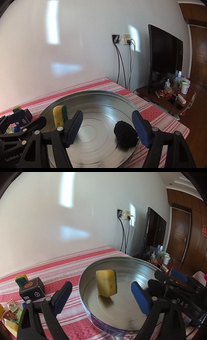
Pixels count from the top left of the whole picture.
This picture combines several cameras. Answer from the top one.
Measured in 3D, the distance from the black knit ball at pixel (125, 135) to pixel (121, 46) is 0.59 meters.
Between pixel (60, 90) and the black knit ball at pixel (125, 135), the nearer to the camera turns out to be the black knit ball at pixel (125, 135).
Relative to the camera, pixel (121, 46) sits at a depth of 0.59 meters.
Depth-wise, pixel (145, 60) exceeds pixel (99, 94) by 0.45 meters.
